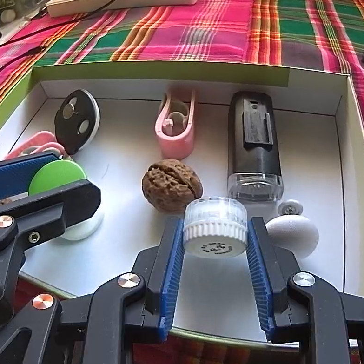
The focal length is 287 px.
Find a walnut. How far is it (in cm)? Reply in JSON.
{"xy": [173, 186], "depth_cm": 13.1}
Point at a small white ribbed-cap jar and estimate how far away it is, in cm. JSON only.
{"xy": [215, 228], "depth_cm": 10.6}
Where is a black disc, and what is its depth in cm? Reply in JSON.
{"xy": [77, 121], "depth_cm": 17.0}
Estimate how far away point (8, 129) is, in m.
0.18
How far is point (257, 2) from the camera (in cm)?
32.2
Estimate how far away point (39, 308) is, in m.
0.06
